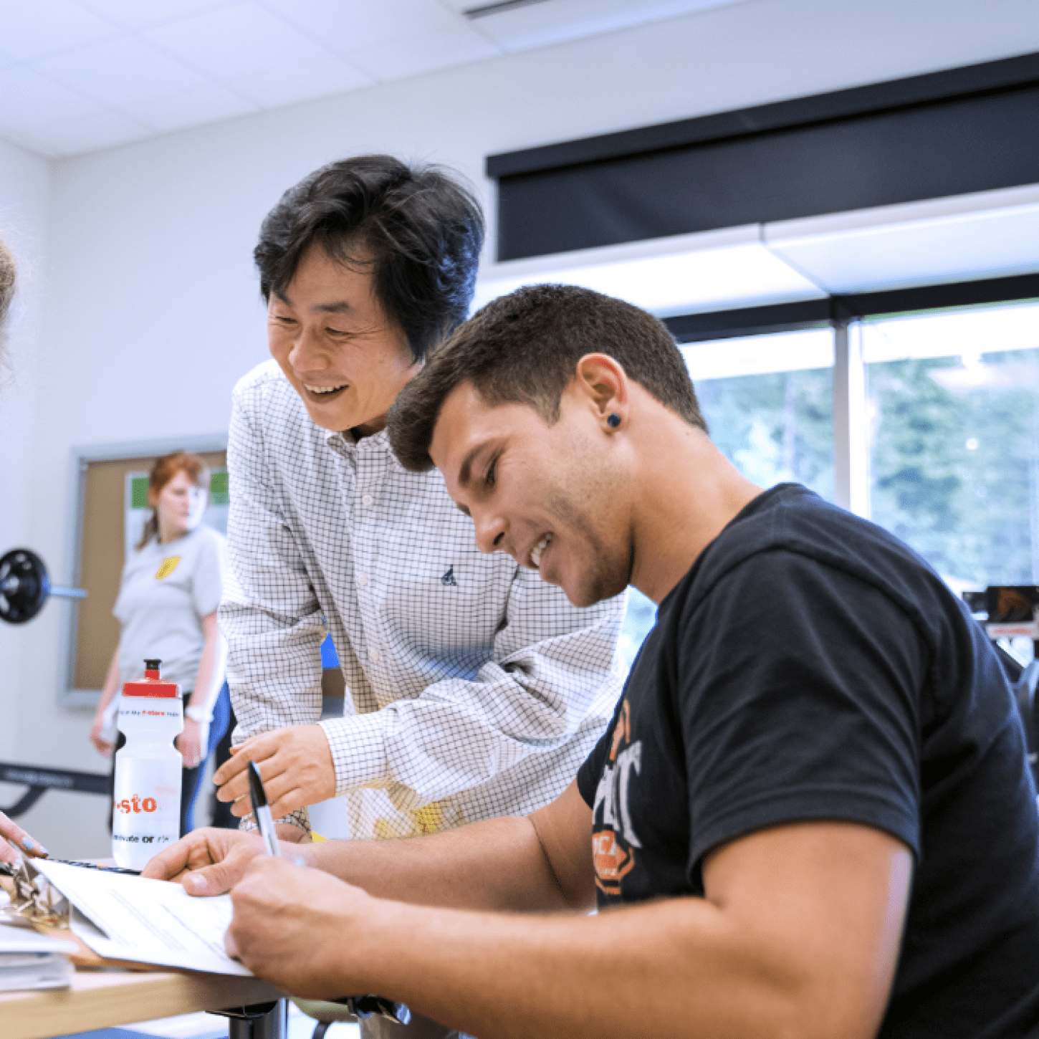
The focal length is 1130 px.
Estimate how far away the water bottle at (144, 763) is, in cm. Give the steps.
Opposite edges: (149, 659), (141, 869)
True span ≈ 25.1 cm
Span in the image = √((149 − 141)² + (869 − 659)²) = 210 px
Distance from the camera = focal length × true span / span in the image = 1130 × 25.1 / 210 = 135.1 cm
